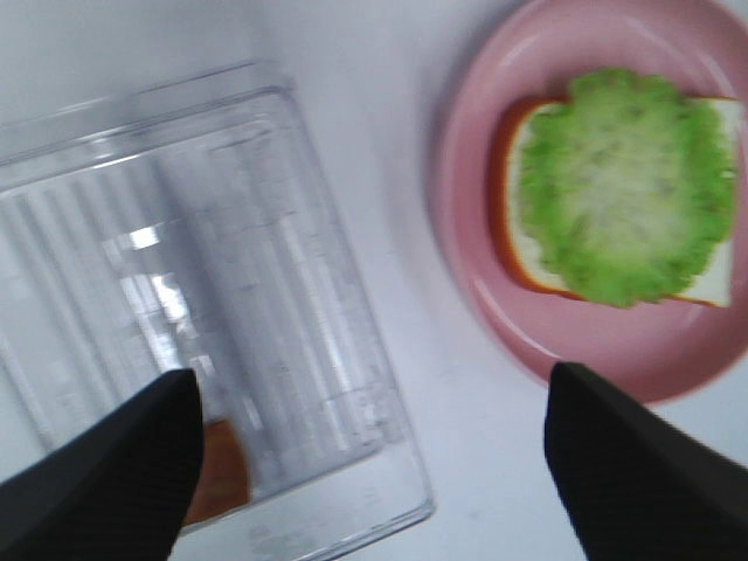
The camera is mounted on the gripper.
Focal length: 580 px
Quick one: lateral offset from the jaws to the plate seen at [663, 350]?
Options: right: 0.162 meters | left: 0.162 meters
right: 0.162 meters
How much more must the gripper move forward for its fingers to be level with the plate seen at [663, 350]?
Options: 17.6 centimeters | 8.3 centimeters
17.6 centimeters
